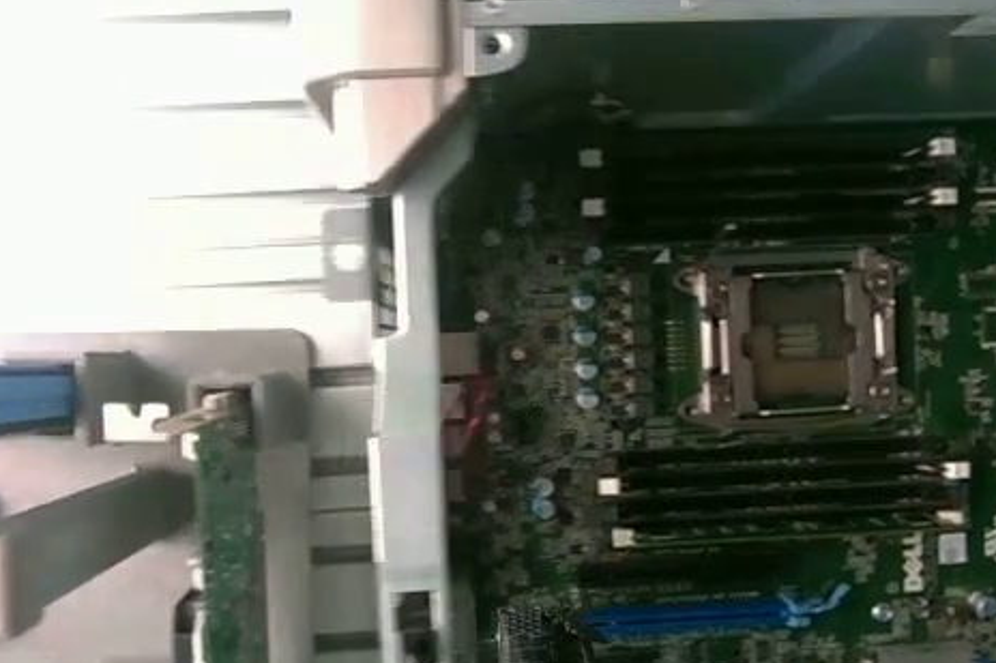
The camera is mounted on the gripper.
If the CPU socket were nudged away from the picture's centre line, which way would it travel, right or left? right
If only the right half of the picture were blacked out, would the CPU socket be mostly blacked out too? yes
